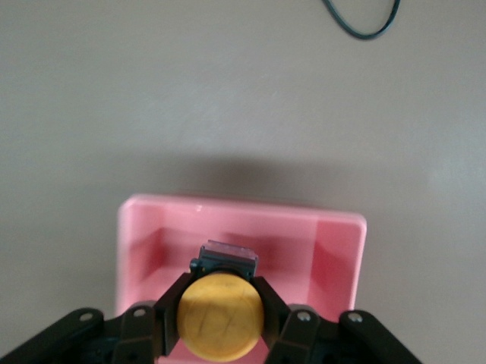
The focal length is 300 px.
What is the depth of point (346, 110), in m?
0.243
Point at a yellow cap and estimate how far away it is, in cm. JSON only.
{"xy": [220, 312], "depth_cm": 12.2}
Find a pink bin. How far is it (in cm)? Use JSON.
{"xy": [307, 248], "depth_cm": 25.4}
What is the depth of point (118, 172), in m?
0.240
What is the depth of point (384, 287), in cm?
26.3
